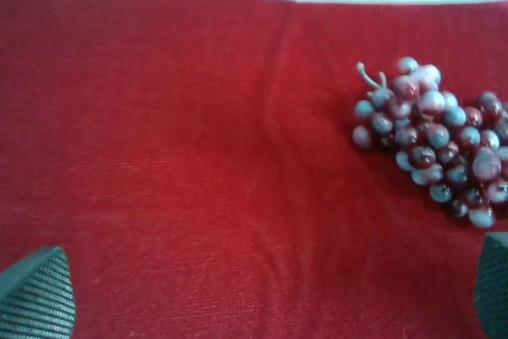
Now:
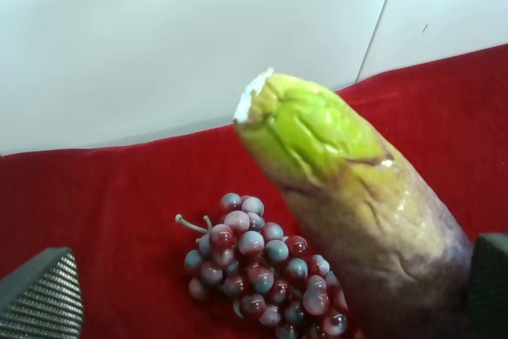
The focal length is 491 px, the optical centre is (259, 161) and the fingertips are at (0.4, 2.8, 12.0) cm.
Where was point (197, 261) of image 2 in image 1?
[369, 111]
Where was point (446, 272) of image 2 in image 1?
out of view
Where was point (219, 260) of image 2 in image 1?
[396, 111]
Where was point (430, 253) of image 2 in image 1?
out of view
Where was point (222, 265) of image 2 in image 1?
[397, 117]
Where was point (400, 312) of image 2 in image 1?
out of view
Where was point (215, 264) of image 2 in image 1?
[390, 115]
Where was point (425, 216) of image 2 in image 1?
out of view
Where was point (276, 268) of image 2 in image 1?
[450, 131]
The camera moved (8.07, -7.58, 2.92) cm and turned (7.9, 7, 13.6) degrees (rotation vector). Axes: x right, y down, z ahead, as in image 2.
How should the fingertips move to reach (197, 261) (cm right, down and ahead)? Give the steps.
In image 1: (369, 111)
Lens distortion: small
With the camera's turn undone = (369, 111) rotated by (-7.9, -7, -13.6) degrees = (301, 162)
Parallax in x = 301 - 197 = 104 px
Pixels from centre = 301 - 259 = 42 px
Depth = (focal length * move right - pixels from centre * move ahead) / parallax = (491 * 8.07 - 42 * 2.92) / 104 = (3962.37 - 122.64) / 104 = 3839.73 / 104 = 36.9 cm
Right of the camera = (x - centre x) * depth / focal length = (197 - 259) * 36.9 / 491 = -4.7 cm
Down from the camera = (y - centre y) * depth / focal length = (261 - 161) * 36.9 / 491 = 7.5 cm
Offset = (right, down, depth) - fingertips = (-4.7, 7.5, 36.9) - (0.4, 2.8, 12.0) = (-5.1, 4.7, 24.9) cm
Between the fingers? no
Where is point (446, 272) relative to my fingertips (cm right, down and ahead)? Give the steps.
In image 1: out of view, so can't triangulate
Depth ≈ 11.9 cm
Right of the camera = (x - centre x) * depth / focal length = (446 - 259) * 11.9 / 491 = 4.5 cm
Down from the camera = (y - centre y) * depth / focal length = (272 - 161) * 11.9 / 491 = 2.7 cm
Offset = (right, down, depth) - fingertips = (4.5, 2.7, 11.9) - (0.4, 2.8, 12.0) = (4.1, -0.1, -0.1) cm
Between the fingers? maybe
